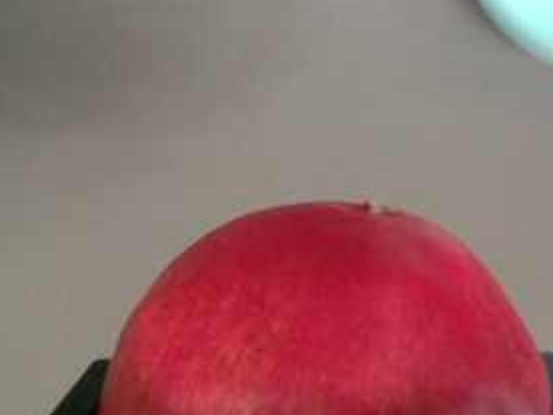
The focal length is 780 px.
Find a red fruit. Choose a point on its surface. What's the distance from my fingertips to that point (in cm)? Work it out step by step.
Where the fingertips would meet: at (330, 377), depth ≈ 16.4 cm
Red fruit: at (325, 401), depth ≈ 10.4 cm
Ahead = object depth - fingertip depth = 10.4 - 16.4 = -6.0 cm
Right of the fingertips ≈ 0.3 cm
Down from the fingertips ≈ -1.9 cm
Distance = sqrt(ahead^2 + right^2 + down^2) = sqrt((-6.0)^2 + 0.3^2 + (-1.9)^2) = 6.3 cm
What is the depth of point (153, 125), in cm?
36.9
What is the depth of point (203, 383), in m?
0.106
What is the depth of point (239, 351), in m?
0.108
